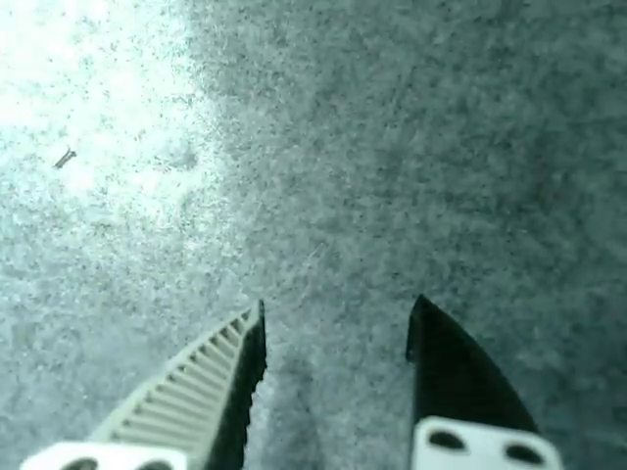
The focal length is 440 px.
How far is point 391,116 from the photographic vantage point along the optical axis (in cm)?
13.2

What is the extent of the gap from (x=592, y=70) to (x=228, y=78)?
107 mm

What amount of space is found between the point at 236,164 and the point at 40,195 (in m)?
0.07

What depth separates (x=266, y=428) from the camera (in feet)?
0.44

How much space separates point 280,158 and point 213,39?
1.75 inches

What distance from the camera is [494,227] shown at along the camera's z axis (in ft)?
0.42

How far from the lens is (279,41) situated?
0.14 meters

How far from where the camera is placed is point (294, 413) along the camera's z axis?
0.441 feet

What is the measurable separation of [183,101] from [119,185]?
0.03 m

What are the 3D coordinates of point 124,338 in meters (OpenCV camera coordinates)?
(-0.056, 0.035, 0.141)

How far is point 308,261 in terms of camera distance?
132 millimetres

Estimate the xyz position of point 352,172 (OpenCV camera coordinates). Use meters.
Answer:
(0.014, -0.017, 0.132)

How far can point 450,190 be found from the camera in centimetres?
12.9

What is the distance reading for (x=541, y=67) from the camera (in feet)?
0.42

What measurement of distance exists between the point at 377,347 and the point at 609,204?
7.7 centimetres

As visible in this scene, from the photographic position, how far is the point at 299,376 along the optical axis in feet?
0.43

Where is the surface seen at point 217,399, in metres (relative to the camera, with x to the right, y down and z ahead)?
(-0.017, 0.033, 0.087)

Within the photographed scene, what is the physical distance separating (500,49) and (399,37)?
2.9 centimetres
